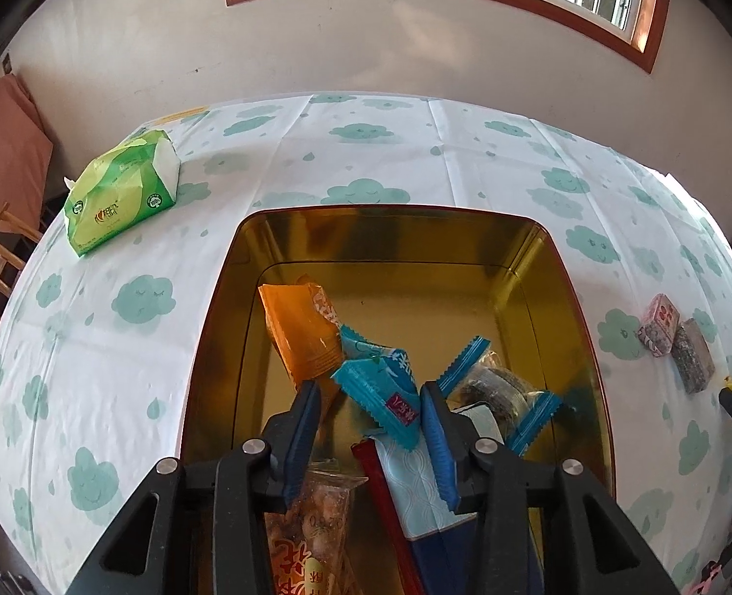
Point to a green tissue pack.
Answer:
(121,190)

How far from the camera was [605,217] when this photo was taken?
9.45 inches

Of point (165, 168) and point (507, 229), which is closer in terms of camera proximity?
point (507, 229)

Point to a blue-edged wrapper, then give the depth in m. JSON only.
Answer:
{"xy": [500, 385], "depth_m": 0.128}

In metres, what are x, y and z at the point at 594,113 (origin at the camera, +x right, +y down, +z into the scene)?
(0.863, -0.720, 0.738)

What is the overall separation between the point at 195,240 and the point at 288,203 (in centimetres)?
8.2

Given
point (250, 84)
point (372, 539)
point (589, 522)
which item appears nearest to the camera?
point (589, 522)

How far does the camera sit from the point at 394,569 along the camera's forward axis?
0.100 metres

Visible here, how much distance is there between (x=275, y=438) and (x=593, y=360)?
13.4cm

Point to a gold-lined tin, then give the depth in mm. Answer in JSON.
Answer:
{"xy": [402, 234], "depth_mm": 171}

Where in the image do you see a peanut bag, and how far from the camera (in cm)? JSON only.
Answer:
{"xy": [313, 533], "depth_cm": 8.3}

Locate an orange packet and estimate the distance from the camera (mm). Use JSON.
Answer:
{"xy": [299, 330], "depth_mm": 122}

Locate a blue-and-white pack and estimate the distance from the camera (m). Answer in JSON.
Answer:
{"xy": [422, 489], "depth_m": 0.100}

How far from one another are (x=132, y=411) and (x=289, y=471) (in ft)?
0.485

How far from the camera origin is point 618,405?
0.456 ft

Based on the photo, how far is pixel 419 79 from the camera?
0.826 m

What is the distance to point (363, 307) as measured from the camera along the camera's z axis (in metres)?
0.178

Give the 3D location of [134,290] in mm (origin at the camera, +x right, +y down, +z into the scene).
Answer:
(-184, -8, 188)

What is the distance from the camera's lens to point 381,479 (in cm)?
10.9

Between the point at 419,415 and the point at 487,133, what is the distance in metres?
0.346

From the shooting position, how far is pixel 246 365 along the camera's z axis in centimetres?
15.6

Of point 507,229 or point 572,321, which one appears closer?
point 572,321

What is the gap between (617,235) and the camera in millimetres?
226
